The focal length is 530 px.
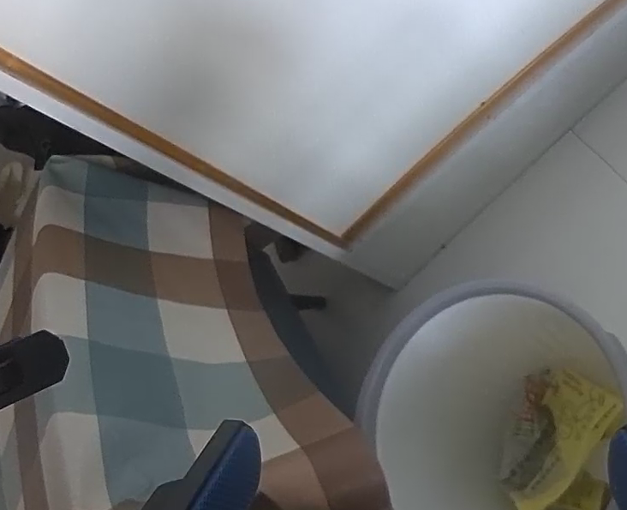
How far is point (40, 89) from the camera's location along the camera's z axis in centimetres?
35.2

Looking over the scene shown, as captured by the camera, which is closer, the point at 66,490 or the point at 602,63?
the point at 66,490

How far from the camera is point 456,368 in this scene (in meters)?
0.413

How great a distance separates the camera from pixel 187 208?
514 millimetres

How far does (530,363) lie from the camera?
463 mm

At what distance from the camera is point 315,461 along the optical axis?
0.277 m

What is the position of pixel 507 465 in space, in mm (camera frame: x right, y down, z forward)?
(184, 209, 464)

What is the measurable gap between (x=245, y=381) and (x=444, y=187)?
321mm

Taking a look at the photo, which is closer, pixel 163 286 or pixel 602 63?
pixel 163 286

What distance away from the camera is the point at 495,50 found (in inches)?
18.21

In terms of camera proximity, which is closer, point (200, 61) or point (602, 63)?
point (200, 61)

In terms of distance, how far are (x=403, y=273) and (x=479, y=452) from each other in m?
0.263

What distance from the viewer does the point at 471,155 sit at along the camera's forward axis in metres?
0.545

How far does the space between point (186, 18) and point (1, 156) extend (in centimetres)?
244.6

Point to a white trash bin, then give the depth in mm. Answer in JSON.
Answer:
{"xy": [423, 402], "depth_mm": 403}

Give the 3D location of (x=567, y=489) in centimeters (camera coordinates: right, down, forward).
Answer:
(22.1, 21.4, 40.2)

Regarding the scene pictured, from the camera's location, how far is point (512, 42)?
461 mm

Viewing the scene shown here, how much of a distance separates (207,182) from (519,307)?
286mm

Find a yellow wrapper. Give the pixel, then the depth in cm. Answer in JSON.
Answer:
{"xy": [573, 420], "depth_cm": 41.5}
